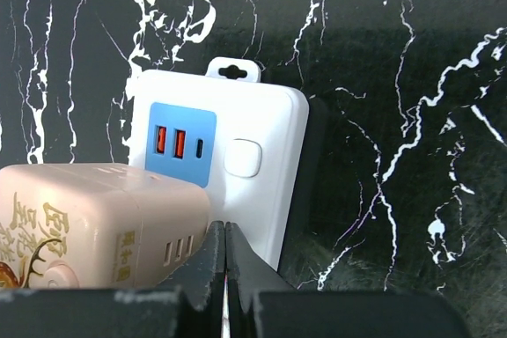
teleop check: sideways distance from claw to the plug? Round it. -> Left by 3 cm
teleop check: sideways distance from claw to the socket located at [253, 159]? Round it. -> Right by 1 cm
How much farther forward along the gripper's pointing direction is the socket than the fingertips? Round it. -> 2 cm
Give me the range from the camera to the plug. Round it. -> 9 cm
